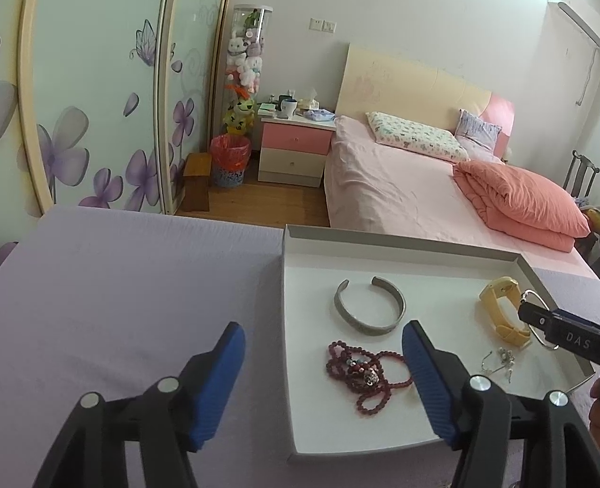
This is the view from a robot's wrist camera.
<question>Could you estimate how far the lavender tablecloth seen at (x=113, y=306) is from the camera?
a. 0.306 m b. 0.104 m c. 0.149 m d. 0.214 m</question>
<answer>d. 0.214 m</answer>
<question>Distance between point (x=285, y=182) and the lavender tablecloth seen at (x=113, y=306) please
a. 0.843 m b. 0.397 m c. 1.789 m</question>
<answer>c. 1.789 m</answer>
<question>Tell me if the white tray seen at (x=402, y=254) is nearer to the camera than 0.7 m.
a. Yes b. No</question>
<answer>a. Yes</answer>
